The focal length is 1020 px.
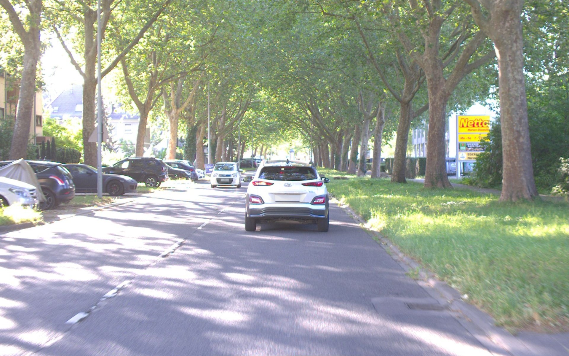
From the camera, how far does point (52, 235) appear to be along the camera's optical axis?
2060 centimetres

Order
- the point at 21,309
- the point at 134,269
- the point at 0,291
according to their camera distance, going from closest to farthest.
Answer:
the point at 21,309
the point at 0,291
the point at 134,269

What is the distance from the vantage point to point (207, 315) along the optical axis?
10.4 meters

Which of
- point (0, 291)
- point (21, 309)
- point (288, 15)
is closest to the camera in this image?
point (21, 309)

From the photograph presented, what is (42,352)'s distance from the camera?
8247 mm

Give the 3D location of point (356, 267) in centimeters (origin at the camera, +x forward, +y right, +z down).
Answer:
(1528, 111, 139)

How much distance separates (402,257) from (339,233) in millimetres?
5142

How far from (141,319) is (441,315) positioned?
3.21m

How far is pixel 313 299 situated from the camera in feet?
38.4

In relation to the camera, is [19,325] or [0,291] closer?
[19,325]

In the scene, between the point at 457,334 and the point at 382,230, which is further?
the point at 382,230

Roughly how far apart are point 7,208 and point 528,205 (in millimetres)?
13251

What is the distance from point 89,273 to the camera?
46.2 ft

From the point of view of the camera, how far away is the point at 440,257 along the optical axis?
14.8 meters

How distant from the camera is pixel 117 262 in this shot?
15656 millimetres

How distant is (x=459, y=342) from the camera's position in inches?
357

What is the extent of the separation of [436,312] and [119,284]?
13.4 ft

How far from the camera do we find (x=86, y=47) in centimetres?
5493

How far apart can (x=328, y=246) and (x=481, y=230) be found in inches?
119

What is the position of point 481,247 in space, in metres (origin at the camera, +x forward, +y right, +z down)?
(15.26, 2.99, 1.09)

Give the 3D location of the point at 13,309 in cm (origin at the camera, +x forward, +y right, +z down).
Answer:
(1048, -277, 139)

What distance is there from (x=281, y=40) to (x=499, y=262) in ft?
191

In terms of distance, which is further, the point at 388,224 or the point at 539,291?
the point at 388,224
